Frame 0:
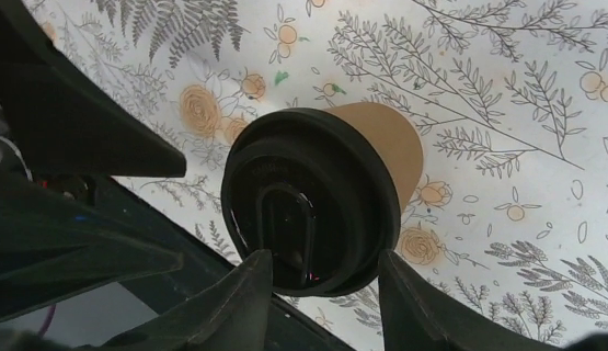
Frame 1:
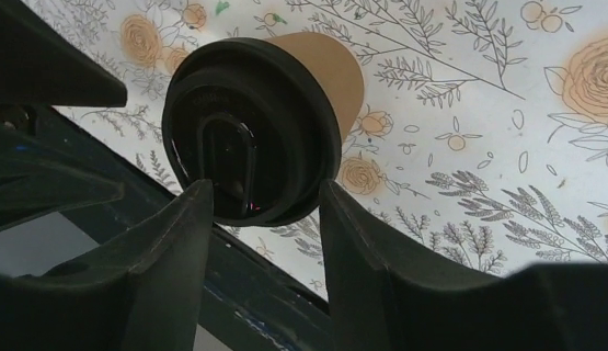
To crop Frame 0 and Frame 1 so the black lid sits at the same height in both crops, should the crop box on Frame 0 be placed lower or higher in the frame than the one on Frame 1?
Lower.
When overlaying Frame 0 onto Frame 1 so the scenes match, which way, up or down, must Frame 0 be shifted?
Up.
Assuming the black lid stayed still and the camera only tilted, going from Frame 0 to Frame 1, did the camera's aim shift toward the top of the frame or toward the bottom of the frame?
Toward the bottom of the frame.
